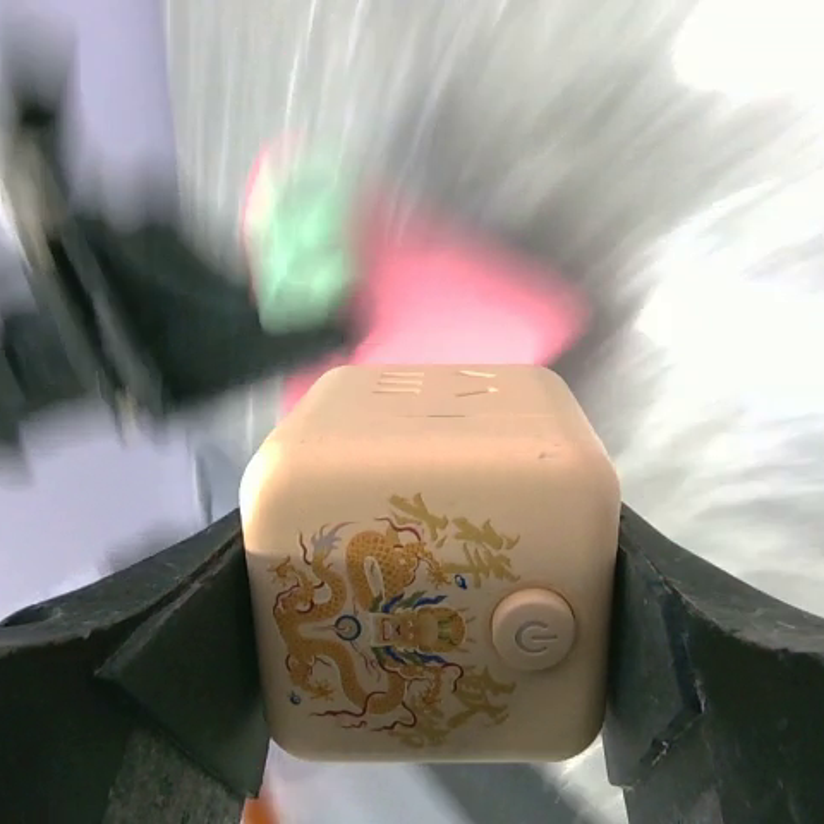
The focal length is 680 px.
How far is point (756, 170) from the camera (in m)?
0.22
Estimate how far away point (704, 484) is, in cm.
25.9
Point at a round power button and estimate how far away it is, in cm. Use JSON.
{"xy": [533, 625], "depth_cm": 9.3}
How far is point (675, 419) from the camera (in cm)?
26.3
